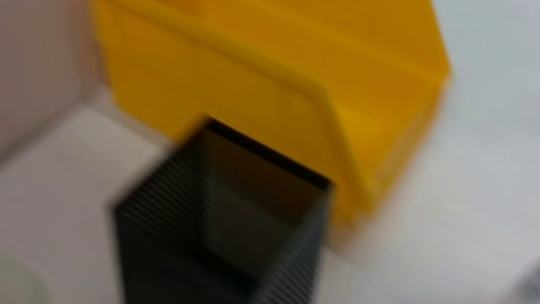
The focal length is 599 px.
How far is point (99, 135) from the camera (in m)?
0.433
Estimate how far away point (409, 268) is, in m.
0.362
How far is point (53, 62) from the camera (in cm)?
42.0
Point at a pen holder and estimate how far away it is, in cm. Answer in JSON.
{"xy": [223, 235], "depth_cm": 32.8}
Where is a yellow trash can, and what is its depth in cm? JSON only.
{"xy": [263, 37], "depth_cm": 48.3}
